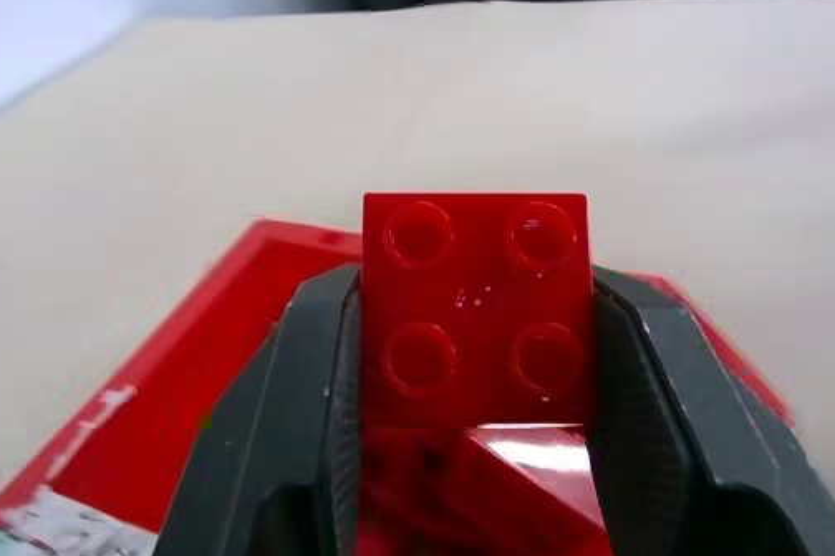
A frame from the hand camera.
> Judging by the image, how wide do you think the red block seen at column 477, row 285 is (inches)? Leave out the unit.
1.2
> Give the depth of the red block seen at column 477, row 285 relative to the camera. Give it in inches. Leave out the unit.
3.4
